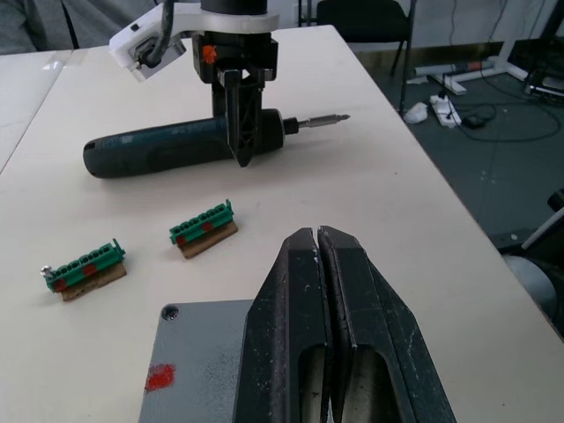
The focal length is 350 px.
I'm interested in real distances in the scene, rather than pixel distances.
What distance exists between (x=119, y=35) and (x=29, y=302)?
18.7 cm

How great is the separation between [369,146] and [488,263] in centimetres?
13.9

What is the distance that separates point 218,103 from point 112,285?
0.16m

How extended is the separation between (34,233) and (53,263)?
39 mm

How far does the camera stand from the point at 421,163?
0.29 metres

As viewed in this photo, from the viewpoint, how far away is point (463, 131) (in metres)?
1.41

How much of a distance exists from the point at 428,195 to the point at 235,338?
0.19m

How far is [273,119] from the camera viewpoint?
11.39 inches

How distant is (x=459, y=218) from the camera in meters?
0.25

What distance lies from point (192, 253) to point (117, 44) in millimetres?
149

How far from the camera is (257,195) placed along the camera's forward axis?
0.28m

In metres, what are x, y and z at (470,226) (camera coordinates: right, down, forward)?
(0.133, 0.011, 0.245)

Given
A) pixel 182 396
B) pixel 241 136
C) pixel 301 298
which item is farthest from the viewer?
pixel 241 136

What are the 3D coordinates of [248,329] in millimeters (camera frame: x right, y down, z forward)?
(-6, 21, 63)

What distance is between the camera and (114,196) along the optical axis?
285 millimetres

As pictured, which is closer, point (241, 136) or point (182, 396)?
point (182, 396)

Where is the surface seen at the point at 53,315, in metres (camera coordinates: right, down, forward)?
(-0.144, 0.065, 0.214)

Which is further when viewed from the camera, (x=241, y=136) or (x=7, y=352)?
(x=241, y=136)

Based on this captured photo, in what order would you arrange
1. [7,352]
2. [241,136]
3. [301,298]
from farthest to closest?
1. [241,136]
2. [7,352]
3. [301,298]

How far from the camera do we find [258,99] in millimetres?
253

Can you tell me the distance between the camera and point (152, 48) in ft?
0.77

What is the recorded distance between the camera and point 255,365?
57 millimetres

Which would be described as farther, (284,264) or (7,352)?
(7,352)
